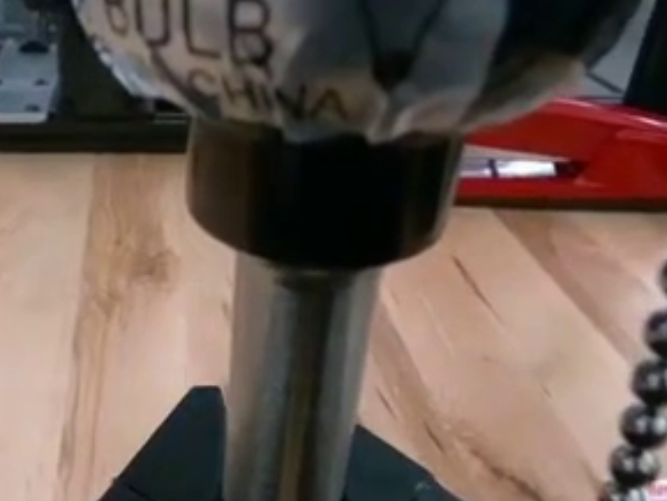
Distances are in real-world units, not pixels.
Question: Distance from point (x=335, y=349) to point (x=275, y=271)?
Answer: My estimate is 9 mm.

Question: Need depth of point (x=460, y=3) from the camera.
Answer: About 53 mm.

Question: What depth would a depth sensor at the camera report for point (x=31, y=155)?
Answer: It's roughly 423 mm from the lens.

Question: Need depth of point (x=275, y=271) from the camera.
Answer: Around 63 mm.

Question: How far off is point (x=255, y=303) from whoever took this picture?
Answer: Roughly 65 mm.

